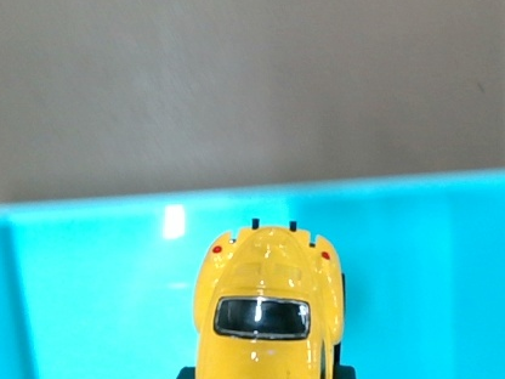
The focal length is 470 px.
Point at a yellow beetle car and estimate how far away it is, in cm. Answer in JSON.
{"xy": [268, 294], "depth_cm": 12.9}
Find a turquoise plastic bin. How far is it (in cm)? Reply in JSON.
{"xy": [46, 323], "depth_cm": 30.8}
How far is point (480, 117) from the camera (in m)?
0.315
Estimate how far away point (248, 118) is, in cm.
30.5
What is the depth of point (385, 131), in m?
0.312
